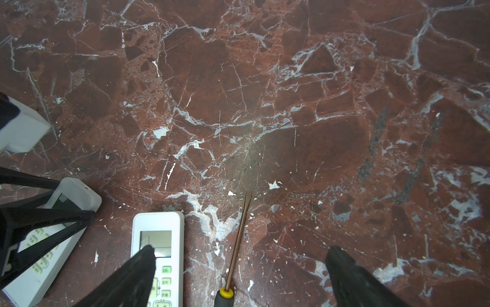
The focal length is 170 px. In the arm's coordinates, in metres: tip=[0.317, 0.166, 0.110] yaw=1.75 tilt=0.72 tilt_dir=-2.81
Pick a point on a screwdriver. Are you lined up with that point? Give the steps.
Screwdriver: at (239, 233)
Going straight down, the gripper lands at: (249, 226)
Error right in the picture ≈ -0.011 m
Error up in the picture ≈ -0.006 m
Picture right, in the arm's axes = (cos(yaw), sin(yaw)) = (cos(1.75), sin(1.75)) = (-0.178, 0.984)
Picture up, in the arm's axes = (-sin(yaw), cos(yaw)) = (-0.984, -0.178)
Move = error right × picture right + error up × picture up = -0.011 × (-0.178, 0.984) + (-0.006) × (-0.984, -0.178) = (0.008, -0.010) m
Goal = tip + move = (0.317, 0.166) + (0.008, -0.010) = (0.325, 0.156) m
Length of the move = √(0.008² + (-0.010)²) = 0.013 m
Lined up (within 0.02 m)? 0.013 < 0.02, so yes
